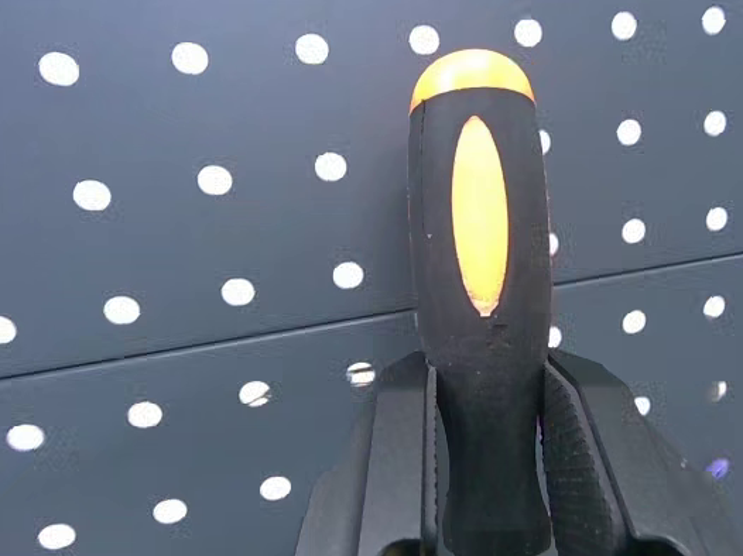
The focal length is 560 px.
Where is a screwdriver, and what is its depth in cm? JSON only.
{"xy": [479, 229], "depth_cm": 8.7}
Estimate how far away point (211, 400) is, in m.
0.130
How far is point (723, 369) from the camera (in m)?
0.161
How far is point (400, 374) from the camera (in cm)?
8.6
